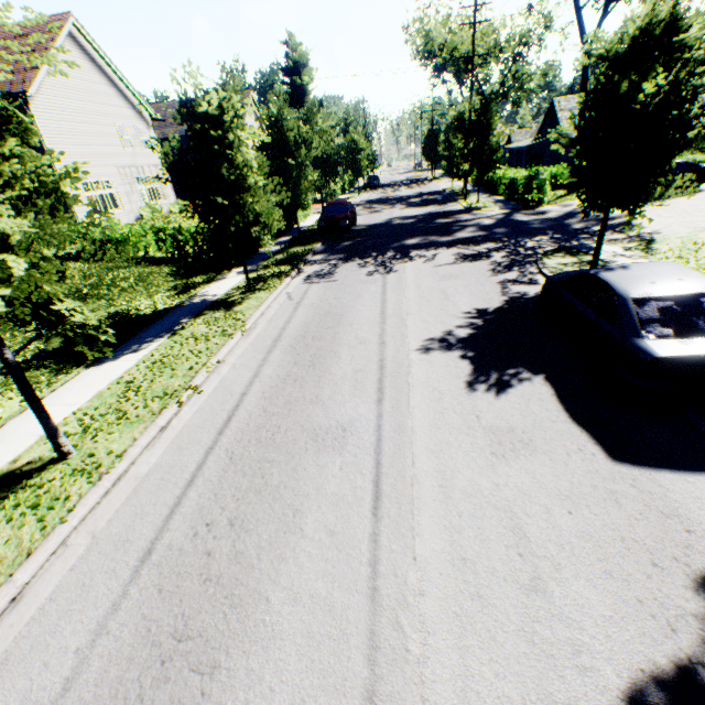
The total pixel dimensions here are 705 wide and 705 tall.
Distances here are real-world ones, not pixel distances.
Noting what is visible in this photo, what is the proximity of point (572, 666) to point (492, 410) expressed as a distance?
11.1 ft

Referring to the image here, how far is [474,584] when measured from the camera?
139 inches

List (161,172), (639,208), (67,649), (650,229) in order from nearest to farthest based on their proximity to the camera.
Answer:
(67,649)
(639,208)
(650,229)
(161,172)

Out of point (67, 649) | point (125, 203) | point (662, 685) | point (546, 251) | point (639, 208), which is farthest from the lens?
point (125, 203)

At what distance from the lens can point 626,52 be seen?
7988mm

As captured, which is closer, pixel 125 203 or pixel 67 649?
pixel 67 649

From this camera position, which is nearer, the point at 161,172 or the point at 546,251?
the point at 546,251

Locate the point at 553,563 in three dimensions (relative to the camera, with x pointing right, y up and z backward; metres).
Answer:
(2.08, -2.18, -3.64)

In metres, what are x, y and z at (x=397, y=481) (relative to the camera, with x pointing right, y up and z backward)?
(0.60, -1.74, -4.75)

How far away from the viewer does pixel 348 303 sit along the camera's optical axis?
10.9 metres

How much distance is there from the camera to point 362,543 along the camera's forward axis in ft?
13.2

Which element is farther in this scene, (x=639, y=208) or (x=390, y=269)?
(x=390, y=269)

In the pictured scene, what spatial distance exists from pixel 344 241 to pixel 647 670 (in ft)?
61.4

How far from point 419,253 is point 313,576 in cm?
1368

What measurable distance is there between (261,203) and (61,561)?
33.2ft

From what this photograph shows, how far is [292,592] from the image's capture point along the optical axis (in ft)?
12.0

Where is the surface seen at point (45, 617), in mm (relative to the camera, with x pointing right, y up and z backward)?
(-3211, -2773, -3689)

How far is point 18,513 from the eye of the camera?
4.79 metres

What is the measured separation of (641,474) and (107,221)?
27.9 metres

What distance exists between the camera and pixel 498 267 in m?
12.5

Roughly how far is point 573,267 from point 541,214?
439 inches

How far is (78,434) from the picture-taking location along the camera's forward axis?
6211 mm

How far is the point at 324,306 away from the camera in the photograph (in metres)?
10.8
